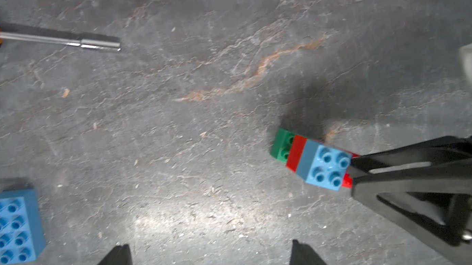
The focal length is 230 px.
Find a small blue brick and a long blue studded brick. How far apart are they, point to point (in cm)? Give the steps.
Small blue brick: pixel (323, 165), depth ≈ 18.5 cm
Long blue studded brick: pixel (16, 228), depth ≈ 21.5 cm
Difference in the image plane ≈ 28.0 cm
Depth difference = 21.5 - 18.5 = 3.0 cm
Straight-line distance = √(difference in the image plane² + depth difference²) = √(28.0² + 3.0²) = 28.2 cm
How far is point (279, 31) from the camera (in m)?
0.242
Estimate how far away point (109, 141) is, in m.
0.235
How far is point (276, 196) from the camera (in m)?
0.273
